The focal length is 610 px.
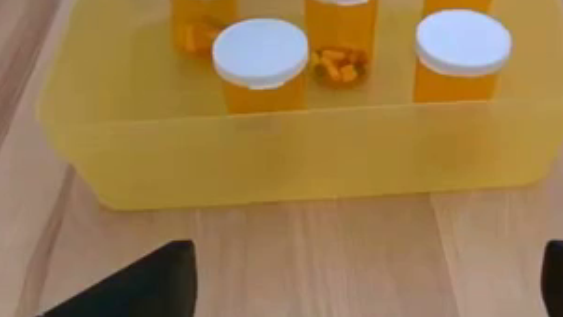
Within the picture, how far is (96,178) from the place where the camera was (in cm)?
28.6

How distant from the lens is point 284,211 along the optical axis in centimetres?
30.2

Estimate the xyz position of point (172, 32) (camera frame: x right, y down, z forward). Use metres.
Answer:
(-0.067, -0.078, 0.379)

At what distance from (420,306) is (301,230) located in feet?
0.222

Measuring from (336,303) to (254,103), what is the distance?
98 mm

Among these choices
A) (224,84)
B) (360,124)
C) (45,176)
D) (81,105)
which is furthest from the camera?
(45,176)

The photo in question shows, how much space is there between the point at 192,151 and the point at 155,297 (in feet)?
0.613

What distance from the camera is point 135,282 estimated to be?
0.284 feet

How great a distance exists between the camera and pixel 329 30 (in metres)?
0.335

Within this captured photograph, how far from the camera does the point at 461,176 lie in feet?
0.958

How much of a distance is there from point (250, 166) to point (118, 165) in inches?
2.35

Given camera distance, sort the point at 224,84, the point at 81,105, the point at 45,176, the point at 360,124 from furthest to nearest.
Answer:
the point at 45,176
the point at 81,105
the point at 224,84
the point at 360,124

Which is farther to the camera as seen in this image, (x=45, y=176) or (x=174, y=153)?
(x=45, y=176)

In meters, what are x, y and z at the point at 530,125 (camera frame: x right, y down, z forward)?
(0.111, -0.015, 0.264)

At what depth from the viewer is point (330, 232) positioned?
29.2 centimetres

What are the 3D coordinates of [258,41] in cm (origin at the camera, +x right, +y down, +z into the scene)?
(-1.1, -5.5, 28.6)

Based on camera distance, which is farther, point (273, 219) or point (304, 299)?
point (273, 219)

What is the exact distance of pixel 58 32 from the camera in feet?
1.379

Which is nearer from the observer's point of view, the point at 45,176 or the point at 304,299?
the point at 304,299

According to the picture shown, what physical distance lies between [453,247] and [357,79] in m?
0.126

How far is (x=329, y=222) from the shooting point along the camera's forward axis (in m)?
0.295

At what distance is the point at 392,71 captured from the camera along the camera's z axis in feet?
1.201

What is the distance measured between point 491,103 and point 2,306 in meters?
0.233
